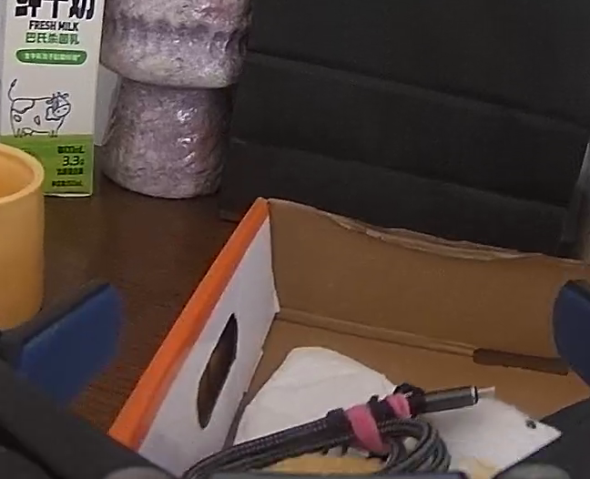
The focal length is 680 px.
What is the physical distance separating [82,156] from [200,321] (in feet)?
0.941

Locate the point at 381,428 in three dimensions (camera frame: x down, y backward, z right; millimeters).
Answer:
(69, -239, 30)

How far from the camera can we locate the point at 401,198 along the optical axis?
491mm

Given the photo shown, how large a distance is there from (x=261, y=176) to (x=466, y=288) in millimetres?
198

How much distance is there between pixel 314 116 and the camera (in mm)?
485

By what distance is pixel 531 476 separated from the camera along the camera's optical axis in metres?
0.066

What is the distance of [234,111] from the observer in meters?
0.496

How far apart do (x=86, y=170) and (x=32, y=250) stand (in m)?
0.184

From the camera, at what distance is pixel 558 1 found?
1.371 feet

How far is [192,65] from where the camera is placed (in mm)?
479

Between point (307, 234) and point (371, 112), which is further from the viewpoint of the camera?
point (371, 112)

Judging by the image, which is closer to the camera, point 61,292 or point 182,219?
point 61,292

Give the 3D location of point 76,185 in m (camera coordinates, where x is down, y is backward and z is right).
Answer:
(-0.037, -0.499, -0.167)

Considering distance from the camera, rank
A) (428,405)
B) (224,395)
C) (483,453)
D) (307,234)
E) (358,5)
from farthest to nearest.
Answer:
(358,5), (307,234), (224,395), (428,405), (483,453)

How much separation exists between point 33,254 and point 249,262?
11.1cm

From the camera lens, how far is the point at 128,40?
0.475 m

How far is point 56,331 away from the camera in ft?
0.377

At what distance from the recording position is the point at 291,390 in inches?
12.24

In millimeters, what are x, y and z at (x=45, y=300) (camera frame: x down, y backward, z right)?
(38, -369, -141)

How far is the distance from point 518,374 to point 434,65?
220 mm

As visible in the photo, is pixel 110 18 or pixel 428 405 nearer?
pixel 428 405

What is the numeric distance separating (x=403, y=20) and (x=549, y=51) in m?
0.105

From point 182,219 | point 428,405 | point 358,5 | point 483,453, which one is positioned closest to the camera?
point 483,453
